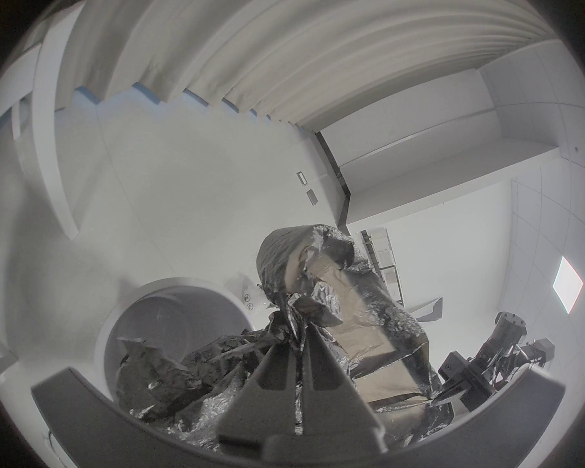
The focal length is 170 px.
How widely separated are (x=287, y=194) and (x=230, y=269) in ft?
2.016

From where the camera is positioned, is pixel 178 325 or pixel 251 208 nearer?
pixel 178 325

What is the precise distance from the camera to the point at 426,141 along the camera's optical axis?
1.801 metres

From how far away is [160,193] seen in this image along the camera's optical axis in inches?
15.47

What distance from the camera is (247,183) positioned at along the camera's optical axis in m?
0.724

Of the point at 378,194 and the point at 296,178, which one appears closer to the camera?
the point at 296,178

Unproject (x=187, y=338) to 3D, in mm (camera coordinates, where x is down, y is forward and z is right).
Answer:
(240, 303, -243)

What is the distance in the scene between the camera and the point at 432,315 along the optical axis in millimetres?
2652

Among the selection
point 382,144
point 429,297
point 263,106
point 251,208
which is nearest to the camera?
point 251,208

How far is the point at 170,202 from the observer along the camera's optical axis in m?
0.414

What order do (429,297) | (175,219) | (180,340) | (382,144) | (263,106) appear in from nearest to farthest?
(180,340) < (175,219) < (263,106) < (382,144) < (429,297)

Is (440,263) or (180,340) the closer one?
(180,340)

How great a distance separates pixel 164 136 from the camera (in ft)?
1.405

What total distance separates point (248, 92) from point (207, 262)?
0.900 m

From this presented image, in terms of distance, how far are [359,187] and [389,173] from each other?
0.509m

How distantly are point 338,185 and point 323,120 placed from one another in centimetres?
95.5

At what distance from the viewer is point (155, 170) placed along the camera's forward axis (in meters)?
0.389

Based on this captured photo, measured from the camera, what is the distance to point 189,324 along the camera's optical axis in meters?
0.309

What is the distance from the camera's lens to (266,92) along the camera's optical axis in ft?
2.451

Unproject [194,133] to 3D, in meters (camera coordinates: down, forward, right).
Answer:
(-0.398, 0.538, -0.385)

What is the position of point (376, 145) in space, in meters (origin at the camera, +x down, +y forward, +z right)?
(-1.315, 2.121, 1.230)

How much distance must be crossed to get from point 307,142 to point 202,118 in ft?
4.759

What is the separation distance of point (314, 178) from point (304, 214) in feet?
1.902
